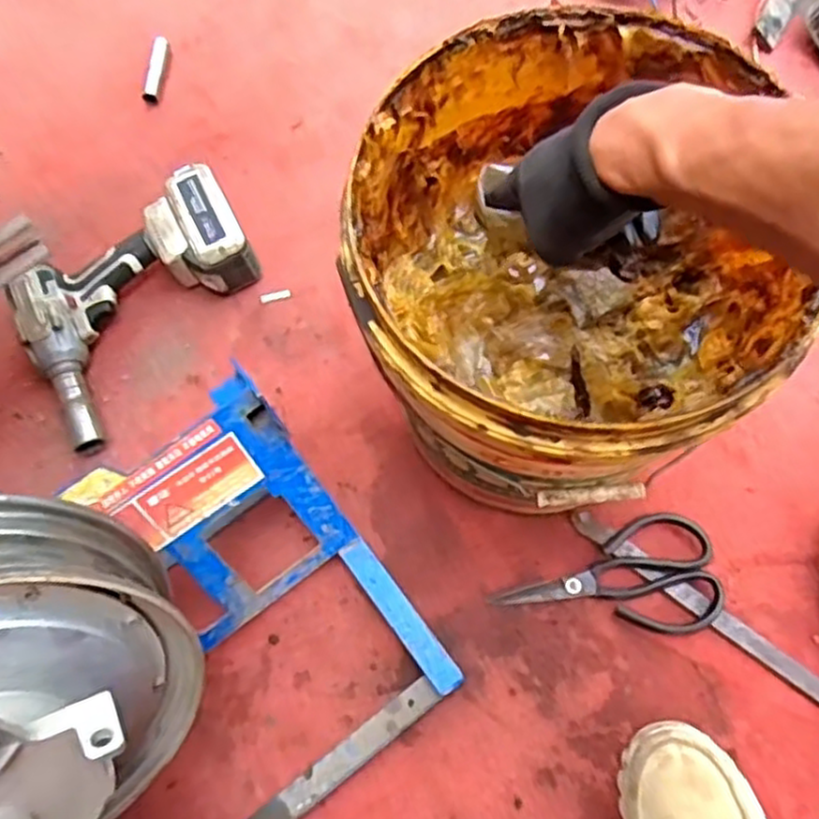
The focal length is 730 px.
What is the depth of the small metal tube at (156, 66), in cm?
87.0
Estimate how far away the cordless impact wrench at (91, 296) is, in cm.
73.5
